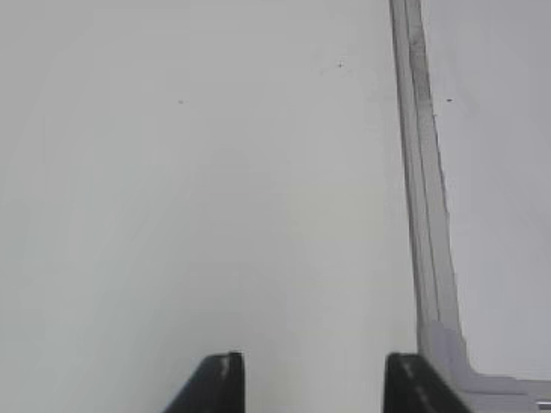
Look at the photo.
[request] What depth would a depth sensor at the camera report for point (547, 73) in centimetres?
[reply] 49.0
[request] At what distance from the camera does point (148, 217) appear in centimetres?
[reply] 43.0
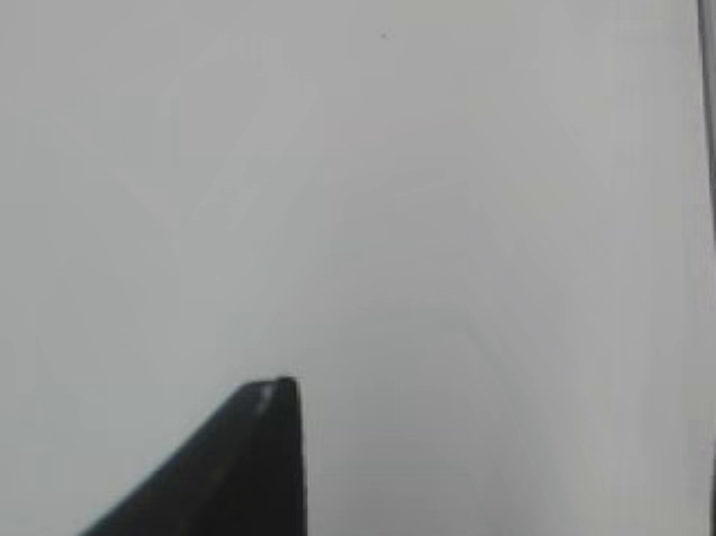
[request] What depth would a depth sensor at the camera report for point (631, 274) in centimetres?
[reply] 40.4
[request] At what distance from the camera does point (391, 99) appear in centimetres?
[reply] 46.9
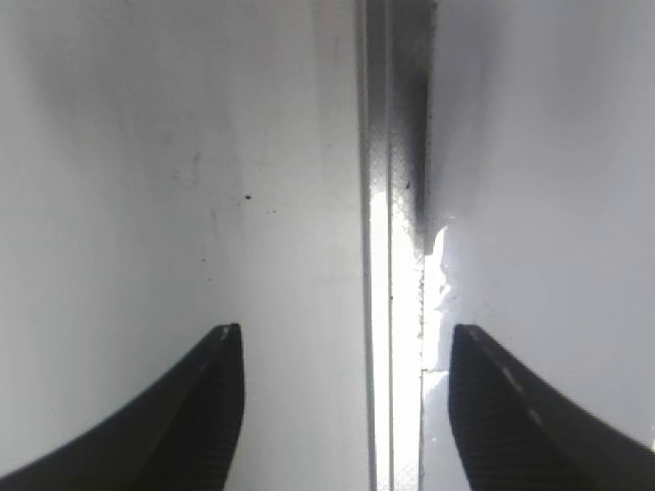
[request] What depth would a depth sensor at the camera report for point (556, 283) in centimetres?
[reply] 15.8
[request] At what distance from the camera does point (586, 178) appear in centimetres?
[reply] 14.4
